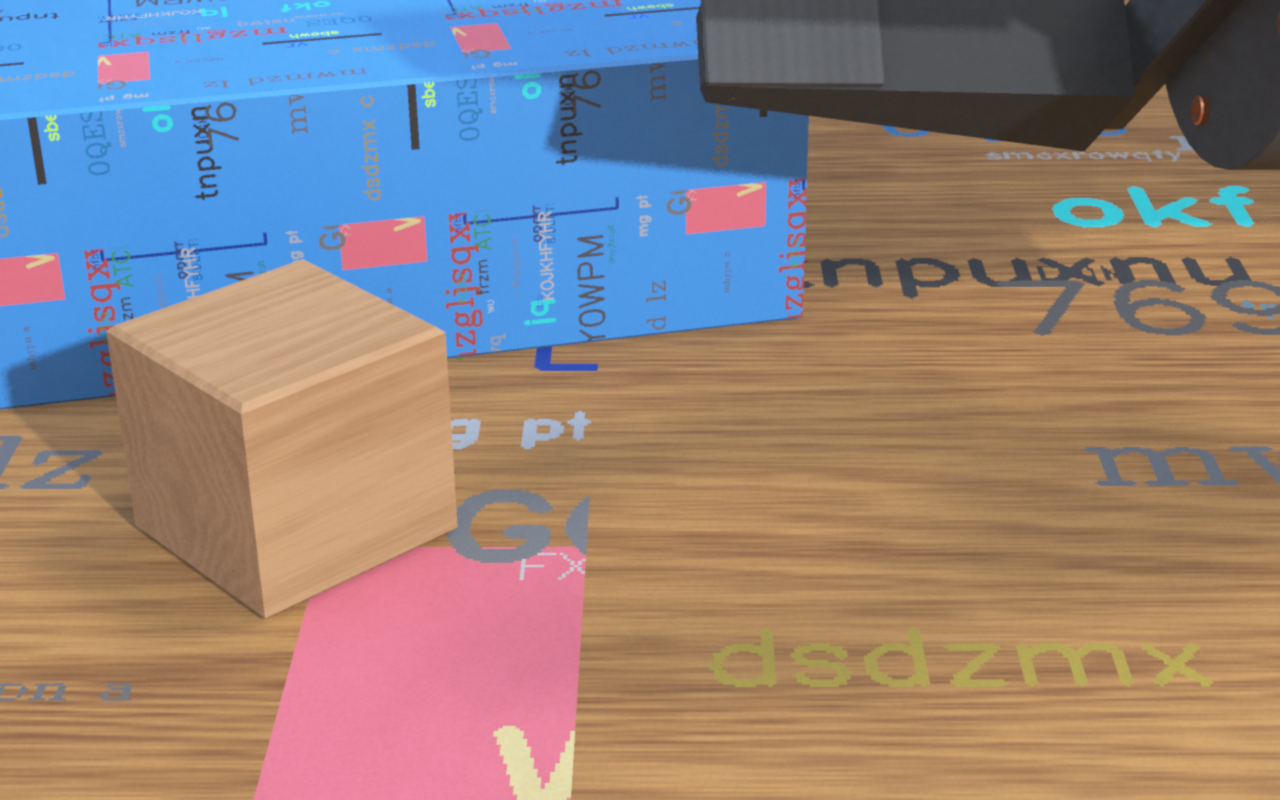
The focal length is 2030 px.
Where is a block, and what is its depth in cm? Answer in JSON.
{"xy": [285, 432], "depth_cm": 31.9}
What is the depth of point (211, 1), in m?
0.428
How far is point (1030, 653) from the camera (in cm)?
32.1
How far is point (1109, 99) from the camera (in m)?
0.352
